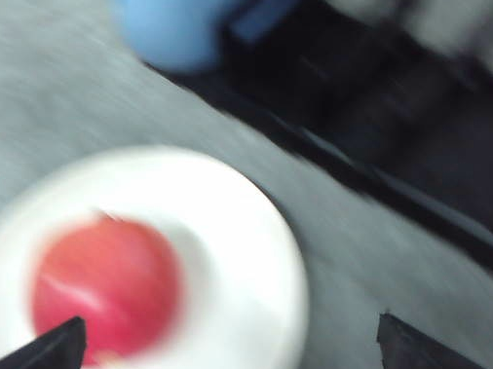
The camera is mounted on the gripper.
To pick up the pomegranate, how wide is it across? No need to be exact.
Looks like 69 mm.
